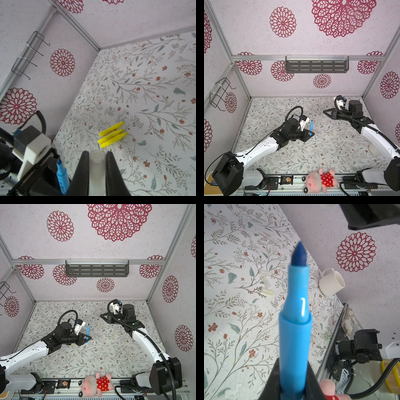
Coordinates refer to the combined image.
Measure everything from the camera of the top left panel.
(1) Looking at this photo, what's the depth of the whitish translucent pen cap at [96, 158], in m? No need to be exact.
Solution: 0.08
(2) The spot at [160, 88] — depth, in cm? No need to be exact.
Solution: 37
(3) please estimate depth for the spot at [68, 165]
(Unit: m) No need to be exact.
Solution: 0.53
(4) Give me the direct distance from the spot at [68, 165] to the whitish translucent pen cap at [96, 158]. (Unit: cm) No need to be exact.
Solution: 53
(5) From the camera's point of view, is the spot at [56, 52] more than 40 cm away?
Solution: Yep
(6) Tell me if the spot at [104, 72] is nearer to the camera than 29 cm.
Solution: Nope
